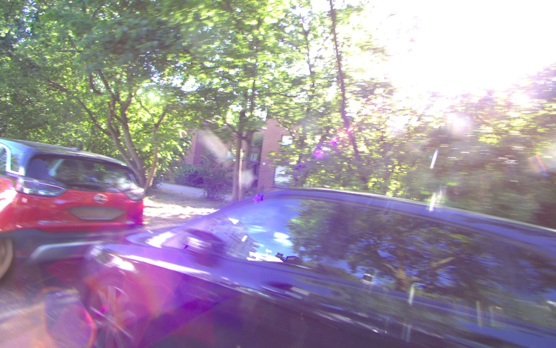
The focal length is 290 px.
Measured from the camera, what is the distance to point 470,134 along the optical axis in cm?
418

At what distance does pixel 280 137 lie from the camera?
2252 centimetres

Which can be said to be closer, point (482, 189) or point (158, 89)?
point (482, 189)

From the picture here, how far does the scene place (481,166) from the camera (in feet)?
12.9

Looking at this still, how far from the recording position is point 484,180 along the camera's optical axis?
373cm

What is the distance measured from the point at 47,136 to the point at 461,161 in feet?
43.0

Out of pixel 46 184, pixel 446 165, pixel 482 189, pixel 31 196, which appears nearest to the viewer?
pixel 31 196

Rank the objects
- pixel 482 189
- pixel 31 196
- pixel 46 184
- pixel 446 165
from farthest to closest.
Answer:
pixel 446 165 > pixel 482 189 > pixel 46 184 > pixel 31 196

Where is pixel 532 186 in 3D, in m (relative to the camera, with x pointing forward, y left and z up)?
(3.77, -3.33, -0.06)

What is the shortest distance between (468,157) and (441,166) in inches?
17.9

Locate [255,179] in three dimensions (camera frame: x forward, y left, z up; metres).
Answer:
(24.34, 2.03, 0.17)

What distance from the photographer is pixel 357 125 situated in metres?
9.14

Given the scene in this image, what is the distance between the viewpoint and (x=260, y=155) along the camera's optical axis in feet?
78.7

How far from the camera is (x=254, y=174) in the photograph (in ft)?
79.2

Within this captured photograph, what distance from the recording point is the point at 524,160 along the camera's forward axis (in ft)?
11.8

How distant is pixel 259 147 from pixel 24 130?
1543cm

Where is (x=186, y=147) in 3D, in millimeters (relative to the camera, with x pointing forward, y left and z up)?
(15703, 5116, 1801)

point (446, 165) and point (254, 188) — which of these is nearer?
point (446, 165)

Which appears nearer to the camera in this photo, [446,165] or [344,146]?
[446,165]

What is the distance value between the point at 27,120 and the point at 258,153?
51.1ft

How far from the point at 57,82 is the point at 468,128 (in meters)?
13.5

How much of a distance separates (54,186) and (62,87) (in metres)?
10.1

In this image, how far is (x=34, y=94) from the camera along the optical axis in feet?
38.9
